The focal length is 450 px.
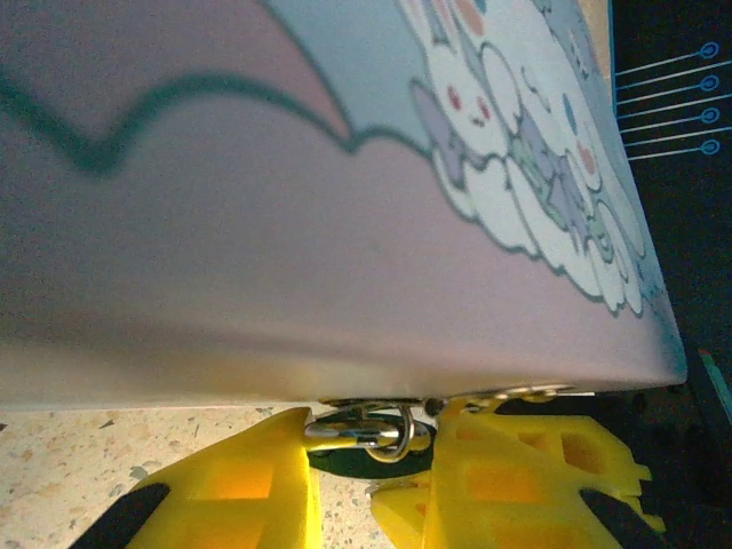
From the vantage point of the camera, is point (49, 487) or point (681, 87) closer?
point (49, 487)

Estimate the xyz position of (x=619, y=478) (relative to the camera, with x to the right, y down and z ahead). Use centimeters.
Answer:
(6.1, 4.9, 10.6)

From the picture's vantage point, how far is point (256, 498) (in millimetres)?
63

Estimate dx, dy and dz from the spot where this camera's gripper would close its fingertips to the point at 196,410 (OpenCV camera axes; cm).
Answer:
(-4.9, 0.4, 3.2)

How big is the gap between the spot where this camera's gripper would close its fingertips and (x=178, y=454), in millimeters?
62

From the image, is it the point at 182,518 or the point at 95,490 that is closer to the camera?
the point at 182,518

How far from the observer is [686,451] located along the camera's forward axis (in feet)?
0.378

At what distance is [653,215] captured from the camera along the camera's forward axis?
576 millimetres

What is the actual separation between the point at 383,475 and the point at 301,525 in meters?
0.038

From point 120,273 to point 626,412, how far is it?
0.128 m

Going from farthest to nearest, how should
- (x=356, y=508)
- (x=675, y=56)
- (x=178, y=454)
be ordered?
(x=675, y=56) > (x=356, y=508) > (x=178, y=454)

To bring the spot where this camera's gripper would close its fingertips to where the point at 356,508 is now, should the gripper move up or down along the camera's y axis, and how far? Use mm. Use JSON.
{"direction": "down", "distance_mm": 59}

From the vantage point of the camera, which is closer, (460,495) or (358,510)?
(460,495)

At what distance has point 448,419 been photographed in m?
0.083

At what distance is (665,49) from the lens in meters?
0.539

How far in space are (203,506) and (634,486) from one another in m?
0.100

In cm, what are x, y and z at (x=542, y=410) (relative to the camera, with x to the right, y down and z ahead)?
(4.9, 3.8, 12.2)

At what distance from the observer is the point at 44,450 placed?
0.098 metres

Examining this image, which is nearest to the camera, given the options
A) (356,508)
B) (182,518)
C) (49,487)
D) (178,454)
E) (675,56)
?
(182,518)

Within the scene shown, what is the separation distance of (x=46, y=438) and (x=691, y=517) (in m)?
0.149

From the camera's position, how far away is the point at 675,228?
56.3 centimetres

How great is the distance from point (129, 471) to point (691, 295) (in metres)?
0.657

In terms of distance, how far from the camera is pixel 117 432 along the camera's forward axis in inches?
4.31

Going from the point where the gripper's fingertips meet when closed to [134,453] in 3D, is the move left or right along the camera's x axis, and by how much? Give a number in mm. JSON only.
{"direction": "left", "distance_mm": 60}

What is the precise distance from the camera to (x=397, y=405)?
8.7cm

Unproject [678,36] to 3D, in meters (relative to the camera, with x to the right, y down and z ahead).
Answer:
(0.375, -0.285, 0.529)

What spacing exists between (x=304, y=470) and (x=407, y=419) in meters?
0.022
